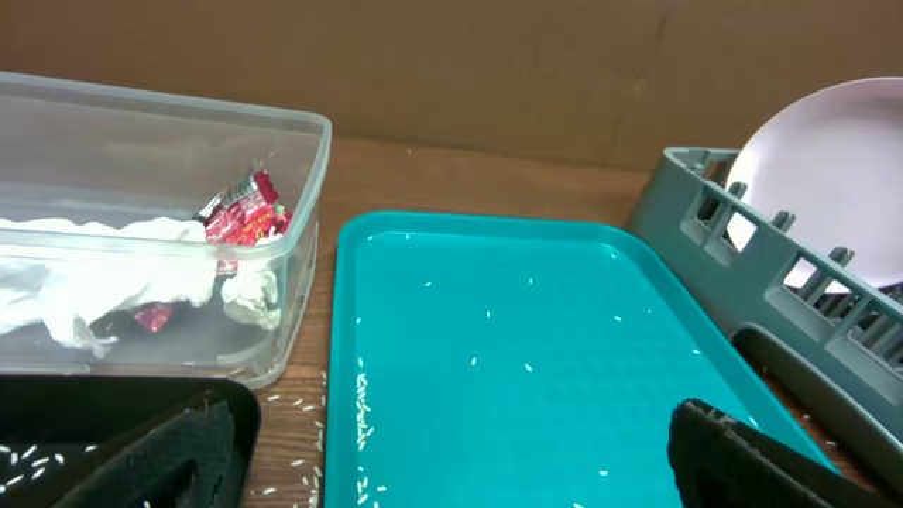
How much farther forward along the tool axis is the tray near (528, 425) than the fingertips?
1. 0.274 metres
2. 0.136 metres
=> 2.
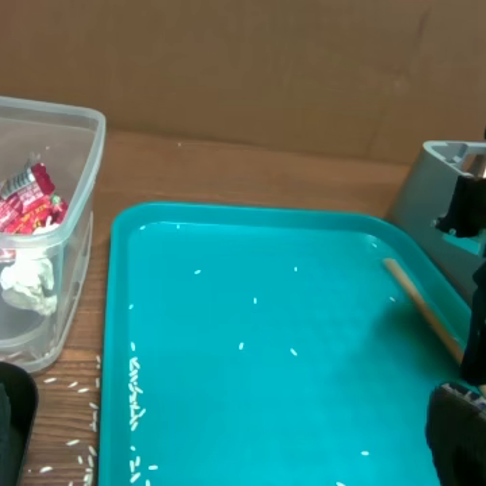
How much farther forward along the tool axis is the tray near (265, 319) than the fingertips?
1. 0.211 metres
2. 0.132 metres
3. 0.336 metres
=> 1.
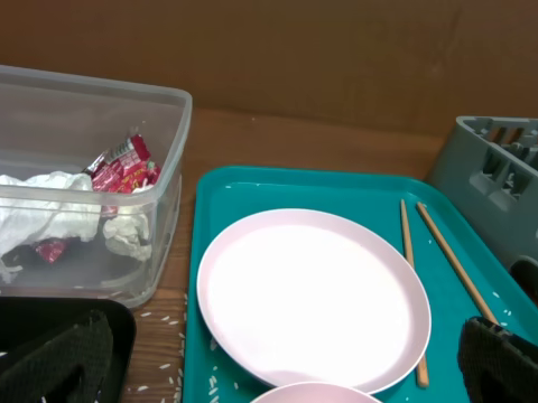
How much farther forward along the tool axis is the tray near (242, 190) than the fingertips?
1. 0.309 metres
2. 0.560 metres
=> 1.
